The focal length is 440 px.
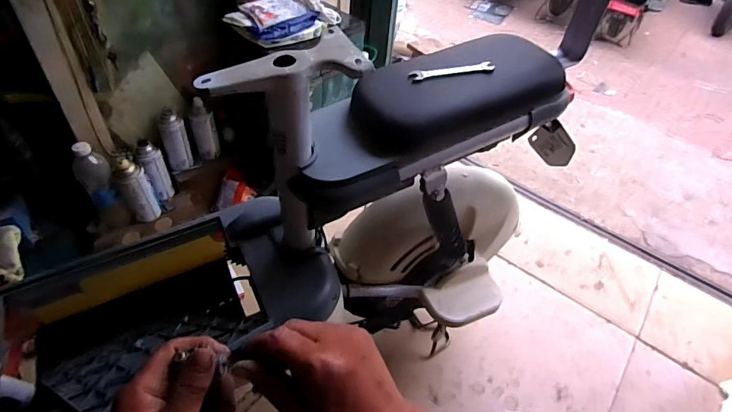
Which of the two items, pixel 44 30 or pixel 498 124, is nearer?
pixel 498 124

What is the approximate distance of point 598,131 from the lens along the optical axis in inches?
76.85

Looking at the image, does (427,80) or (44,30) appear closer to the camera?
(427,80)

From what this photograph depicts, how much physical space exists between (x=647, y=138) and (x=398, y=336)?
1.54 metres

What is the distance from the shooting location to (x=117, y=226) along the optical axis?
39.43 inches

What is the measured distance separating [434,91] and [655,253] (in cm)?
108.5

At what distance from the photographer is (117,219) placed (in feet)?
3.27

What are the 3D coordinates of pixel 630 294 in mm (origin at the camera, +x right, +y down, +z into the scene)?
(710, 237, 1175)

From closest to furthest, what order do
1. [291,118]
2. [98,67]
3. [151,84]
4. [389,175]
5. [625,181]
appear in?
[291,118] < [389,175] < [98,67] < [151,84] < [625,181]

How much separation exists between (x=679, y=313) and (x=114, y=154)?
1454mm

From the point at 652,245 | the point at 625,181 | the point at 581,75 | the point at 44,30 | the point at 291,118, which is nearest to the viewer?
the point at 291,118

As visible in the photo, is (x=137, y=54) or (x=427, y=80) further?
(x=137, y=54)

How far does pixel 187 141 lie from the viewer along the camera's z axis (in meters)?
1.09

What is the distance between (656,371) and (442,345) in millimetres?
503

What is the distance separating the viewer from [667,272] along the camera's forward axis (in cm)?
124.0

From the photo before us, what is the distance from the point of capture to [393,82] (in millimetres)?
597

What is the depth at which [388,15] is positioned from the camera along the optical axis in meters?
1.41

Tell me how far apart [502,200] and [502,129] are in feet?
0.67

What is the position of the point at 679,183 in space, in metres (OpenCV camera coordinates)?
(1.235, -0.088, 1.724)

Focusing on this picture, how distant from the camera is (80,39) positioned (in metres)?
0.83

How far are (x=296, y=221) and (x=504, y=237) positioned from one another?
1.464ft

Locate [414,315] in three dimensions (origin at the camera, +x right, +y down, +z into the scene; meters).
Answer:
(0.117, 0.264, 1.057)

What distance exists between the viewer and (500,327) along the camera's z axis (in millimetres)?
1074
